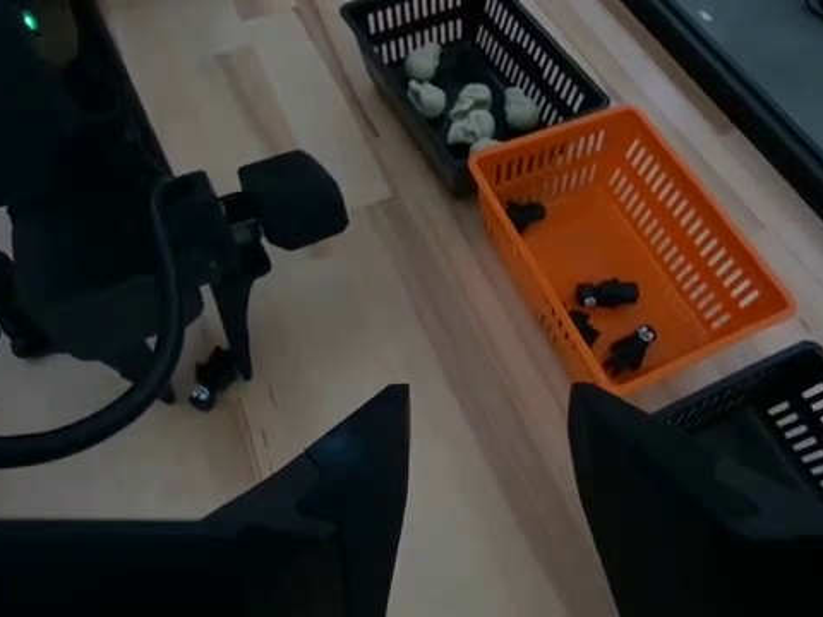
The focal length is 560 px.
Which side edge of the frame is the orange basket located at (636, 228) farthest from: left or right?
Left
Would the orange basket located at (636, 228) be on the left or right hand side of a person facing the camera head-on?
Left
